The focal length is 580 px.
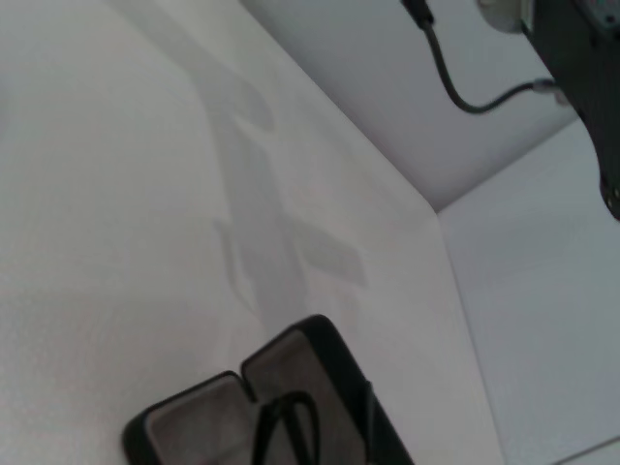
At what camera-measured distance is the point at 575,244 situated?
0.558 meters

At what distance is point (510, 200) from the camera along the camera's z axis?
0.646 meters

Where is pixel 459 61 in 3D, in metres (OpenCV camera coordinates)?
(0.150, -0.182, 0.621)

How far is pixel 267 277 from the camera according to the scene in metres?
0.378

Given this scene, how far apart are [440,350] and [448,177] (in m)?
0.249

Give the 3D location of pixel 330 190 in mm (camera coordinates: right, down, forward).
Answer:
(13, -40, 534)

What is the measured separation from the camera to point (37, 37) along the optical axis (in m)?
0.328

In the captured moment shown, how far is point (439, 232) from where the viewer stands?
69.9 cm

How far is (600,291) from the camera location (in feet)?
1.690

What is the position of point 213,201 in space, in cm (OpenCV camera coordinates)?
(-6.6, -2.1, 37.4)

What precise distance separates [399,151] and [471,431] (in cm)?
32.6

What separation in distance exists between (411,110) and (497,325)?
25.0cm

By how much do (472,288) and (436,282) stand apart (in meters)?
0.042

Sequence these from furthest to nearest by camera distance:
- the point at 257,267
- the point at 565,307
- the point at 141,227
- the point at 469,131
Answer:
the point at 469,131 → the point at 565,307 → the point at 257,267 → the point at 141,227

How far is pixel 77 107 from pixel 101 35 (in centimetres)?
8.2

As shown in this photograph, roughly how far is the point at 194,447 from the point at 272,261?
0.531 ft

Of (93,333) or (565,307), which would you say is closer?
(93,333)

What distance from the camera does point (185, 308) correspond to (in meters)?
0.301

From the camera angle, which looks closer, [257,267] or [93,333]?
[93,333]

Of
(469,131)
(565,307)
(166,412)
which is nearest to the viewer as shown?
(166,412)

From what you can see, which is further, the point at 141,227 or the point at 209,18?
the point at 209,18

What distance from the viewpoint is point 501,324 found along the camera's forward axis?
569 millimetres

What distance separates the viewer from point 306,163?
1.725 feet
